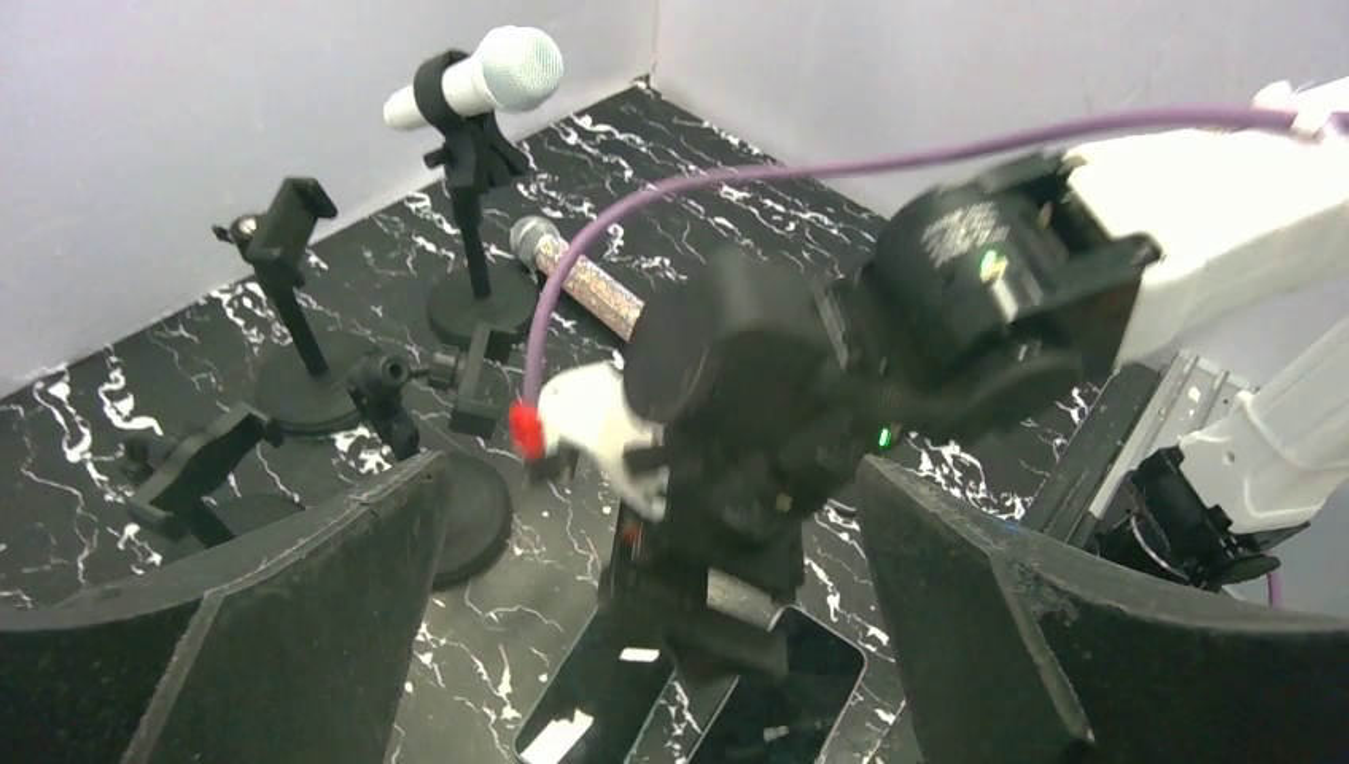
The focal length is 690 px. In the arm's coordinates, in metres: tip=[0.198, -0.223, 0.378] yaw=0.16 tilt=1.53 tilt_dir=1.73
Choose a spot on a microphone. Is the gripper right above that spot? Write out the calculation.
Microphone: at (508, 78)
Spot straight below the gripper: below the picture
Error right in the picture: about -0.085 m
Error up in the picture: about 0.316 m
Picture right, in the arm's axes = (cos(yaw), sin(yaw)) = (cos(0.16), sin(0.16)) = (0.987, 0.159)
Picture up, in the arm's axes = (-sin(yaw), cos(yaw)) = (-0.159, 0.987)
Move = error right * picture right + error up * picture up = -0.085 * (0.987, 0.159) + 0.316 * (-0.159, 0.987) = (-0.134, 0.298) m
New position = tip + move = (0.198, -0.223) + (-0.134, 0.298) = (0.064, 0.075) m
Length of the move = sqrt((-0.134)^2 + 0.298^2) = 0.327 m
Lined up (within 0.02 m)? 0.327 >= 0.02, so no
